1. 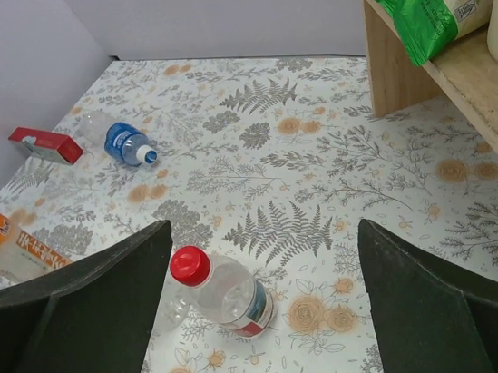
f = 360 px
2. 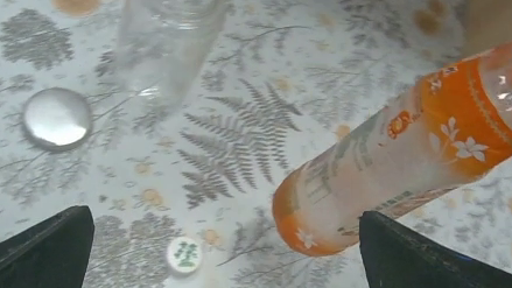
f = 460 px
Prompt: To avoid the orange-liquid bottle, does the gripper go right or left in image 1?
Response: right

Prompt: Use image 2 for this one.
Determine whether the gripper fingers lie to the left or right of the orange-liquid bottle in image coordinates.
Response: left

